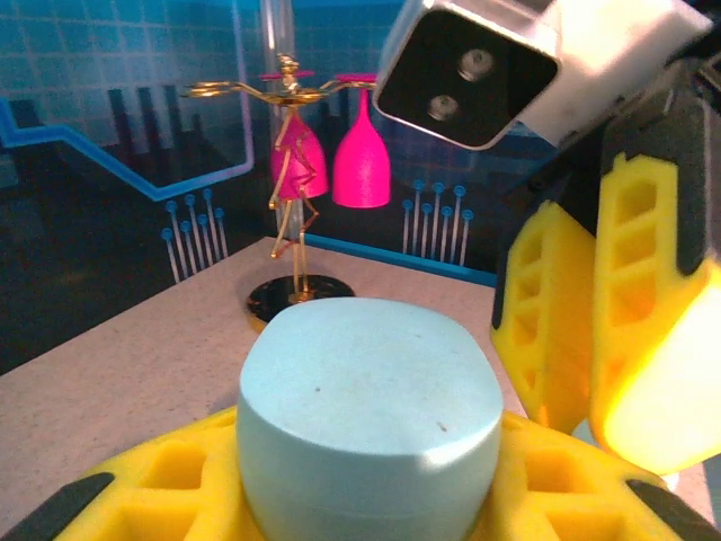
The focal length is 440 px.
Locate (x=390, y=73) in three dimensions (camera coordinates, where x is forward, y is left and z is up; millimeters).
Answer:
(123, -8, 55)

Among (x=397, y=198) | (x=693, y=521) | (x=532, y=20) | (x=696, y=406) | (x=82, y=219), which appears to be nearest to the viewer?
(x=693, y=521)

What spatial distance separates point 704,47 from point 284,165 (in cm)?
50.6

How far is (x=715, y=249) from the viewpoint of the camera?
0.073 metres

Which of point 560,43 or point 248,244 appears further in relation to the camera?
point 248,244

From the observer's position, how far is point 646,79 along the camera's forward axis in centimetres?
12.3

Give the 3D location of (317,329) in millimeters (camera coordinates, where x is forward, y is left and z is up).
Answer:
(75, 7, -10)

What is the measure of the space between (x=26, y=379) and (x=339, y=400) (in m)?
0.595

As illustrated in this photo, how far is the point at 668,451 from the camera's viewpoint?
0.259ft

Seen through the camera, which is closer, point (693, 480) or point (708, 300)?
point (708, 300)

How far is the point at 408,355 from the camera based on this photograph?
6.8cm

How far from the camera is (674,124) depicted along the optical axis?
90mm

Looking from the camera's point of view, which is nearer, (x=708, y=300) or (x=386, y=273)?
(x=708, y=300)

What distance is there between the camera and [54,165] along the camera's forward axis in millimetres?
516

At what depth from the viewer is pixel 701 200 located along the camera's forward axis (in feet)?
0.254

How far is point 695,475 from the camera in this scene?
38.6 centimetres

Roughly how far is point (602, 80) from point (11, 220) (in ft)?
1.925

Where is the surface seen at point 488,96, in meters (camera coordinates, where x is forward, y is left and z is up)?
(0.123, -0.036, 0.049)

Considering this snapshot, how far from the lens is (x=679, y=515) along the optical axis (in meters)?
0.053

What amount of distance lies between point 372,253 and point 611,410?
0.768 m

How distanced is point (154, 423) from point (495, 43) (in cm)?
46.3

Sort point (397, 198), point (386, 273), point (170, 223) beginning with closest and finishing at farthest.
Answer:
point (170, 223) → point (386, 273) → point (397, 198)

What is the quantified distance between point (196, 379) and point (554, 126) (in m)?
0.469
